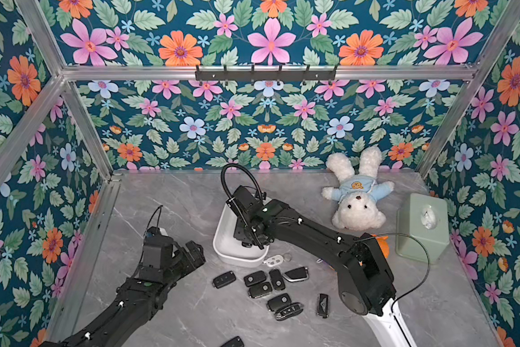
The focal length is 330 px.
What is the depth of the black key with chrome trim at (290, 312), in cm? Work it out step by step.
Actual size ≈ 8.8 cm
Endpoints: (275, 318), (305, 305)
Size in pixels = sqrt((305 - 275)^2 + (318 - 305)^2) = 33 px
Distance = focal length * actual size / size in pixels = 330 * 8.8 / 33 = 88.0 cm
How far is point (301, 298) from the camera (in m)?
0.919
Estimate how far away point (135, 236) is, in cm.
105.7
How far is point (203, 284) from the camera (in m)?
0.952
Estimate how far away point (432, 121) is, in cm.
110.1
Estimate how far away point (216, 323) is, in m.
0.877
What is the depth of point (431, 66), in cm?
94.8
